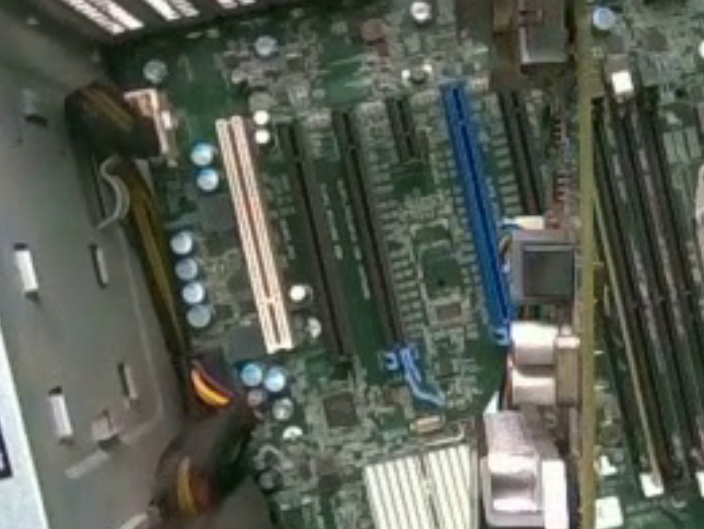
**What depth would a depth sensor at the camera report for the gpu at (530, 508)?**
~13.3 centimeters

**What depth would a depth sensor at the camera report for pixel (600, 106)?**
~38.5 centimeters

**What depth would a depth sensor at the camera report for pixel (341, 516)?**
~39.9 centimeters

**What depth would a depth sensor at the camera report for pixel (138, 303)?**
~37.9 centimeters

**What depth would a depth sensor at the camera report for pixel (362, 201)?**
~39.5 centimeters

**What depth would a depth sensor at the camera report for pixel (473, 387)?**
~39.4 centimeters

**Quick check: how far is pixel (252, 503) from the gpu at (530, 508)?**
~23.5 centimeters

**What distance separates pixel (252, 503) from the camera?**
~35.7 centimeters

